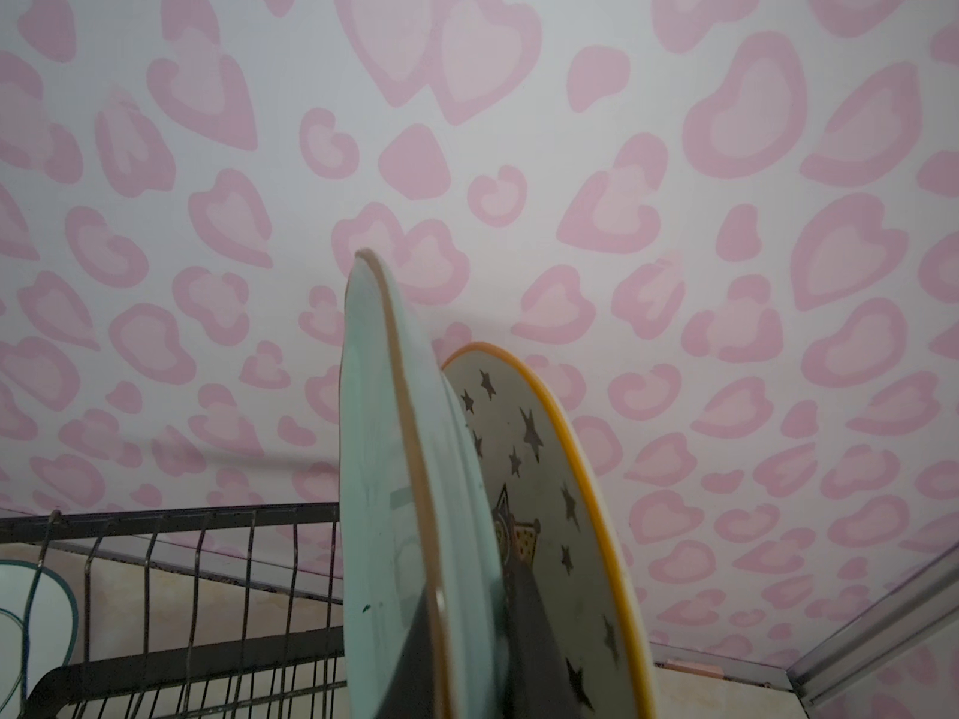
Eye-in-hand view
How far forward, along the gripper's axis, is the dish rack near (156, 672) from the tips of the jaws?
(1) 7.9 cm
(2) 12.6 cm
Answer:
(2)
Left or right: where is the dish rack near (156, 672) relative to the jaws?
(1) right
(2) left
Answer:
(2)
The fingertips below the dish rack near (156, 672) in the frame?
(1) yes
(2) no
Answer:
(2)
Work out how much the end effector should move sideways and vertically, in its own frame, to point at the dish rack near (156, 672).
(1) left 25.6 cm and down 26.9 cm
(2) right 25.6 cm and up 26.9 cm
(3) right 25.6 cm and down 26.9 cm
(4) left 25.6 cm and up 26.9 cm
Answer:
(1)
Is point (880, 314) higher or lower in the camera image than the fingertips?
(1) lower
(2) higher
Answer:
(2)
